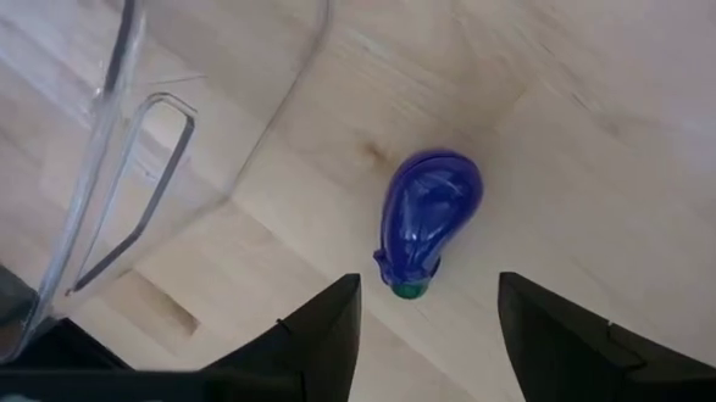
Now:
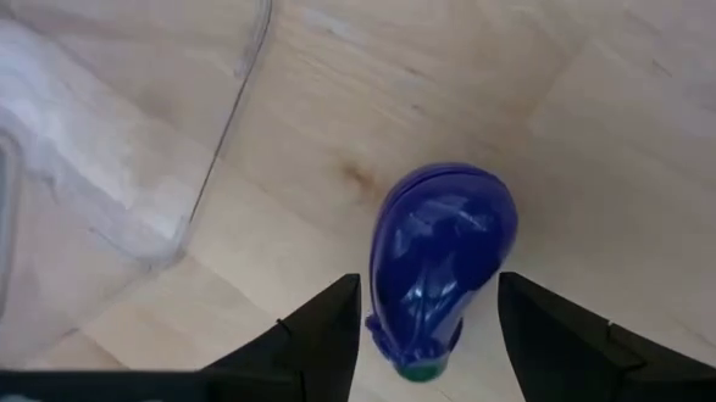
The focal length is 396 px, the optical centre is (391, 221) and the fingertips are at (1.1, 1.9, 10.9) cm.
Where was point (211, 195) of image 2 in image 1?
[258, 156]
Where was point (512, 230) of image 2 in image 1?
[480, 196]
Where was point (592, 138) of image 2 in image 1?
[535, 140]
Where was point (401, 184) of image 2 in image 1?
[409, 162]
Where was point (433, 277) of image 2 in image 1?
[424, 227]
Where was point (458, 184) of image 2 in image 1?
[447, 164]
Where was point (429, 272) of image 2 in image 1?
[422, 223]
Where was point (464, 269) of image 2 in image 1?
[445, 221]
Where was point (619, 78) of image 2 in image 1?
[554, 104]
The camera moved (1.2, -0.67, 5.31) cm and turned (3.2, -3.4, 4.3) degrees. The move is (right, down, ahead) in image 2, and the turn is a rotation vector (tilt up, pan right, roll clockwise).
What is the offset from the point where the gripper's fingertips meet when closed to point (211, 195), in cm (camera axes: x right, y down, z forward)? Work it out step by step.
Same point in image 1: (258, 156)
Lens distortion: small
Corrected for the turn = (258, 156) rotated by (-3.2, 3.4, -4.3) degrees = (281, 188)
Disparity in x = 281 - 211 = 70 px
Pixels from centre = 281 - 391 = -110 px
Depth = (focal length * move right - pixels from centre * move ahead) / disparity = (396 * 1.2 - (-110) * 5.31) / 70 = (475.2 - (-584.1)) / 70 = 1059.3 / 70 = 15.1 cm
Right of the camera = (x - centre x) * depth / focal length = (211 - 391) * 15.1 / 396 = -6.9 cm
Down from the camera = (y - centre y) * depth / focal length = (195 - 221) * 15.1 / 396 = -1.0 cm
Offset = (right, down, depth) - fingertips = (-6.9, -1.0, 15.1) - (1.1, 1.9, 10.9) = (-8.0, -2.9, 4.2) cm
Would the fingertips close on that exact spot? no
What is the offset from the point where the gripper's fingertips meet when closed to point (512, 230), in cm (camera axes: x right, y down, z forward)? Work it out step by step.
Same point in image 1: (480, 196)
Lens distortion: small
Corrected for the turn = (480, 196) rotated by (-3.2, 3.4, -4.3) degrees = (503, 210)
Disparity in y = 210 - 230 = -20 px
Pixels from centre = 210 - 221 = -11 px
Depth = (focal length * move down - pixels from centre * move ahead) / disparity = (396 * (-0.67) - (-11) * 5.31) / (-20) = (-265.32 - (-58.41)) / (-20) = -206.91 / (-20) = 10.3 cm
Right of the camera = (x - centre x) * depth / focal length = (512 - 391) * 10.3 / 396 = 3.1 cm
Down from the camera = (y - centre y) * depth / focal length = (230 - 221) * 10.3 / 396 = 0.2 cm
Offset = (right, down, depth) - fingertips = (3.1, 0.2, 10.3) - (1.1, 1.9, 10.9) = (2.0, -1.7, -0.6) cm
Would the fingertips close on that exact spot? maybe
